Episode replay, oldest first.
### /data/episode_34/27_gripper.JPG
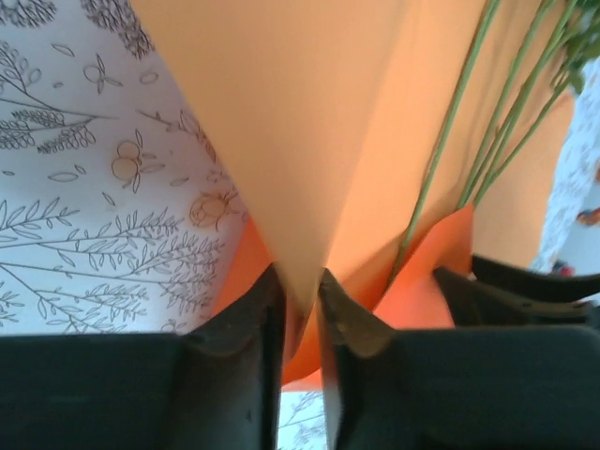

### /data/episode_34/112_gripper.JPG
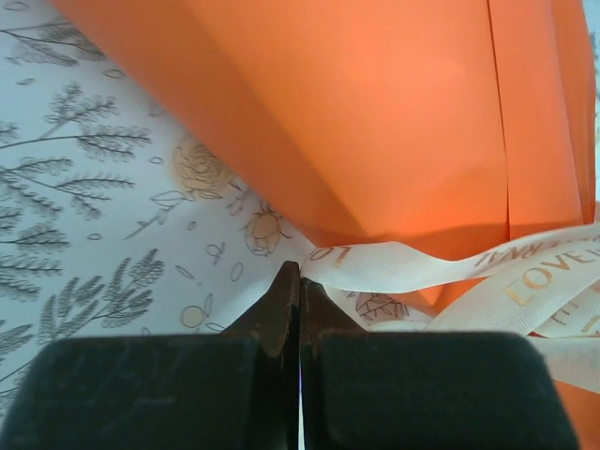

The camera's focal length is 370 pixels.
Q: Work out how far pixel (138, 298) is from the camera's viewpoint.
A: 143 mm
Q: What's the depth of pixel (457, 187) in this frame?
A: 122 mm
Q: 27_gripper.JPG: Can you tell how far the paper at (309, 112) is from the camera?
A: 199 mm
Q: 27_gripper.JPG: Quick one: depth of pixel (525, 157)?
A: 432 mm
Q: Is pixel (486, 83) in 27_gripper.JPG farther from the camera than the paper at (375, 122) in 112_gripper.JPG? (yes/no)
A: yes
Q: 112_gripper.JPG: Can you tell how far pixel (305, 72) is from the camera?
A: 97 mm
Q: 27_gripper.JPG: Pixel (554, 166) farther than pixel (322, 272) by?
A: 389 mm
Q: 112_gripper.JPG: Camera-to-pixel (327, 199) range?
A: 118 mm
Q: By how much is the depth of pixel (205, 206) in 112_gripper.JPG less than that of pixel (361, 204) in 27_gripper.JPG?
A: 98 mm
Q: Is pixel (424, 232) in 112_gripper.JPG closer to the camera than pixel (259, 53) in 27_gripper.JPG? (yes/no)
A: yes
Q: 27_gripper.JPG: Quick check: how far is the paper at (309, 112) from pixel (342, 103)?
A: 26 mm
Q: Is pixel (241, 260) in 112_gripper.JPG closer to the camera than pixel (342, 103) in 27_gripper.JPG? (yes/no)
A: yes
